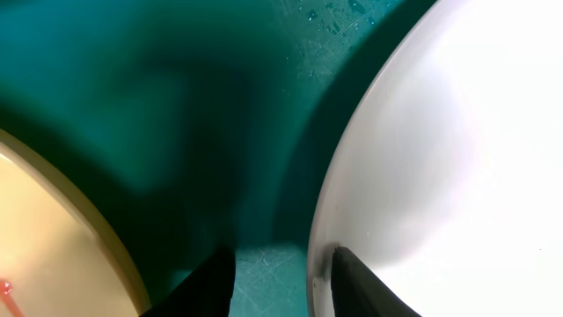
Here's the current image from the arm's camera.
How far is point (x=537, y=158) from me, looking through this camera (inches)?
approximately 3.5 in
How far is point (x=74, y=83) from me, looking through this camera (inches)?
approximately 3.0 in
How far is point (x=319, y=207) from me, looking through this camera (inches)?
approximately 3.5 in
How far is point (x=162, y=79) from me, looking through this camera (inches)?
approximately 3.1 in
